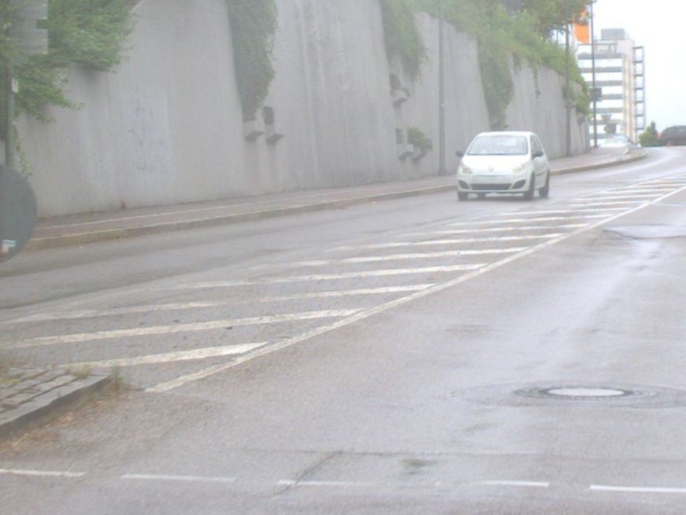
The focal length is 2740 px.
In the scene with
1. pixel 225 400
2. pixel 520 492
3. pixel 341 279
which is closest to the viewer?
pixel 520 492

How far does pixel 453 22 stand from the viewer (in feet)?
251

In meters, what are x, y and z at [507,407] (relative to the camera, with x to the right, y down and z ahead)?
(0.95, 0.86, 15.94)

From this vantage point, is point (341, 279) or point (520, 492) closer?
point (520, 492)

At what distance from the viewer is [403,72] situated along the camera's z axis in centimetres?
6989

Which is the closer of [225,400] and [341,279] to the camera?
[225,400]

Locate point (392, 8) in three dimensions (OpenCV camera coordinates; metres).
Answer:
(1.27, -6.29, 69.57)

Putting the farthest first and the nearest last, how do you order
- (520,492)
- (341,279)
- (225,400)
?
(341,279), (225,400), (520,492)

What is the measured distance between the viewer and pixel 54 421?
14.2 m

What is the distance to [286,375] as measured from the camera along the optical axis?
59.2 ft

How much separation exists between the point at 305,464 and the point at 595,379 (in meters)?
4.60

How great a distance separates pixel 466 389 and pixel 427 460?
3095 millimetres

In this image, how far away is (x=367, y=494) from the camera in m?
12.1

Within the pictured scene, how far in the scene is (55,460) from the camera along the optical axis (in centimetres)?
1310

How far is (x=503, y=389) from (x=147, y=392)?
216cm

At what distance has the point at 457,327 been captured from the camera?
22.3 m

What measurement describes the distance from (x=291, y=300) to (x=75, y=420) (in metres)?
11.0

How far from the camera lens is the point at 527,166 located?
5852cm

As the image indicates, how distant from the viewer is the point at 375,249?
34.9 meters

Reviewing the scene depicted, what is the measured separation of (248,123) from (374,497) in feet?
147

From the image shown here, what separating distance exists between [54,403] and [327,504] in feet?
10.9

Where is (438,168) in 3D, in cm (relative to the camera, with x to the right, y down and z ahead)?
(251, -233, 7263)
